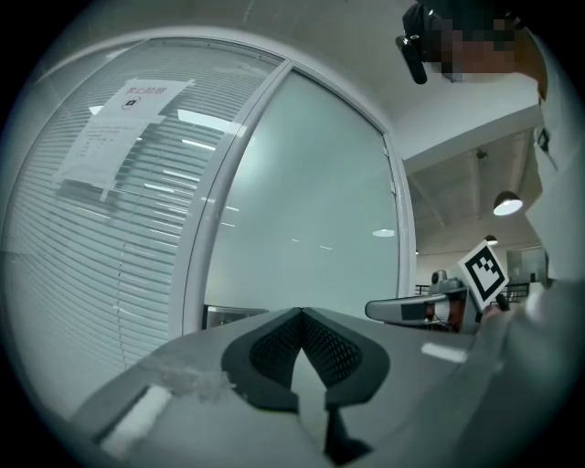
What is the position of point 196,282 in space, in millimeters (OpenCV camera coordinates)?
(-205, 96, 240)

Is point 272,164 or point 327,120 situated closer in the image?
point 272,164

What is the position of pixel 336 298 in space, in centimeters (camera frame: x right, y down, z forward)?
(13.8, 21.0, 43.2)

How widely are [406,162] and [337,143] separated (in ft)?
2.80

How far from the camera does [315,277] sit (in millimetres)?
406

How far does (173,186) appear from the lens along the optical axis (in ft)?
0.79

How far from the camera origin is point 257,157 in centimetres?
37.3

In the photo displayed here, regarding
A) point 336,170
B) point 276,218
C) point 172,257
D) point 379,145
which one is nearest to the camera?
point 172,257

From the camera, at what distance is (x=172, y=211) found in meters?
0.23

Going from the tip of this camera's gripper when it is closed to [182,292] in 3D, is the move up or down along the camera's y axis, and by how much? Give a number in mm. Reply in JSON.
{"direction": "down", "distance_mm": 58}

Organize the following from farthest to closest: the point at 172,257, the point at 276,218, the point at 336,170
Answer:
the point at 336,170
the point at 276,218
the point at 172,257

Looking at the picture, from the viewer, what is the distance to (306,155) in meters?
0.46

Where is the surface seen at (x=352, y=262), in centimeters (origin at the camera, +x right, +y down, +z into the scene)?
(21.1, 9.9, 48.9)

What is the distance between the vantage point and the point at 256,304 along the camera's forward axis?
31.8 cm

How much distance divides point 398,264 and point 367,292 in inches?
13.23

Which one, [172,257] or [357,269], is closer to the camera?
[172,257]

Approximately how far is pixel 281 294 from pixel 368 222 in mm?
482

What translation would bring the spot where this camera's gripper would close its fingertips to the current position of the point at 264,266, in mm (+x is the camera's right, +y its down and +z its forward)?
(-88, 24, 233)

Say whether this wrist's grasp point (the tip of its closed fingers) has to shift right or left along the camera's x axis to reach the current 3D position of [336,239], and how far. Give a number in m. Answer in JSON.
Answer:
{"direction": "right", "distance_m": 0.134}

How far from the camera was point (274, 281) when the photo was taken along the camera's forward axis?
34.8cm

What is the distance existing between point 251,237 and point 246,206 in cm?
8.3

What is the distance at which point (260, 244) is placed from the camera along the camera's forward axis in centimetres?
34.6

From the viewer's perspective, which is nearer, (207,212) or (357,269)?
(207,212)

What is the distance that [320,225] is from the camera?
0.44 meters

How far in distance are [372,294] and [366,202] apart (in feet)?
1.36

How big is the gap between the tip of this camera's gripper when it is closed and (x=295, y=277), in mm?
274

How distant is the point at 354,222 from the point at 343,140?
0.44 meters
